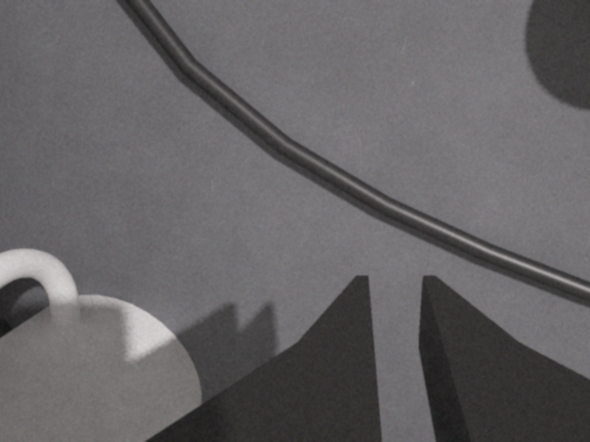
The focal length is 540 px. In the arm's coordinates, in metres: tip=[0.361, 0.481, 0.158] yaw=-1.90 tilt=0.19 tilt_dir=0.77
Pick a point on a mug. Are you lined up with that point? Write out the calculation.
Mug: at (68, 364)
Where the gripper would land: (414, 201)
Gap right in the image ≈ -0.114 m
Gap up in the image ≈ -0.052 m
Image right, in the arm's axes = (cos(yaw), sin(yaw)) = (cos(-1.90), sin(-1.90)) = (-0.323, -0.946)
Image up, in the arm's axes = (-sin(yaw), cos(yaw)) = (0.946, -0.323)
Move = gap right × image right + gap up × image up = -0.114 × (-0.323, -0.946) + (-0.052) × (0.946, -0.323) = (-0.012, 0.125) m
Goal = tip + move = (0.361, 0.481) + (-0.012, 0.125) = (0.349, 0.606) m
Distance to move = √((-0.012)² + 0.125²) = 0.126 m
Lined up (within 0.02 m)? 0.126 ≥ 0.02, so no
